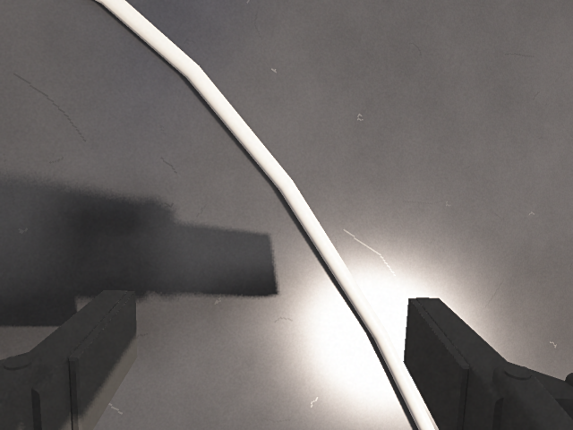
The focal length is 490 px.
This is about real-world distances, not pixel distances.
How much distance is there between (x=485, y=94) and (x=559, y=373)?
12.9cm

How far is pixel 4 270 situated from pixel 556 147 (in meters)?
0.226

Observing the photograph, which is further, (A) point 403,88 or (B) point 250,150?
(A) point 403,88

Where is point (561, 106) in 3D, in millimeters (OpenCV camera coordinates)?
(126, -50, 223)

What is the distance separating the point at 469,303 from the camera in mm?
204

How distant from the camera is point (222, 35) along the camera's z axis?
0.171 meters

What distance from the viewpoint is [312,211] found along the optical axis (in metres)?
0.182

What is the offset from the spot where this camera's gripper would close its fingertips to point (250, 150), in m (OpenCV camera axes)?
(-0.008, -0.054, 0.031)

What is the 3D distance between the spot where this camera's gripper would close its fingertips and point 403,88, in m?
0.113

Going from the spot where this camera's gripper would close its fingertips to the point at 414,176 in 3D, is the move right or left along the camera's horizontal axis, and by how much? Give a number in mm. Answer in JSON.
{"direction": "right", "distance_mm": 56}

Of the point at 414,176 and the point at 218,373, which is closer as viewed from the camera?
the point at 218,373

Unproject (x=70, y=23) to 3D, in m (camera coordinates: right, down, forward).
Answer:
(-0.069, -0.061, 0.155)

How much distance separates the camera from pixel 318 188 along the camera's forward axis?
0.182m

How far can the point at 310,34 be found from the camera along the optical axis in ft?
0.598

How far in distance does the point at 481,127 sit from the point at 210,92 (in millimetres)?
117

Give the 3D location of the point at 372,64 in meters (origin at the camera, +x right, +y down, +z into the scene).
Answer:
(0.033, -0.059, 0.191)

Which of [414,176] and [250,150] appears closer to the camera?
[250,150]

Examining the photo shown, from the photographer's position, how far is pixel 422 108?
198 mm

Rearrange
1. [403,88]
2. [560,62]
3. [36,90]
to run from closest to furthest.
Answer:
[36,90] → [403,88] → [560,62]

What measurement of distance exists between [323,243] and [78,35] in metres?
0.107

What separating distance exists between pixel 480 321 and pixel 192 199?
0.429 ft

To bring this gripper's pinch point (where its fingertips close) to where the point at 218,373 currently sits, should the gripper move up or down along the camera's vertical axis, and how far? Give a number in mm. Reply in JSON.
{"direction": "down", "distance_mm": 23}

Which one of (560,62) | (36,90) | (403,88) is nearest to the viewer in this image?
(36,90)

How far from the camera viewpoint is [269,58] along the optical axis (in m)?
0.177

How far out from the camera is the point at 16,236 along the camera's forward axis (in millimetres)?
149

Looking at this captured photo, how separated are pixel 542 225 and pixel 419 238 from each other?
65 mm

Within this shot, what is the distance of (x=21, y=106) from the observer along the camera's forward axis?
150 millimetres
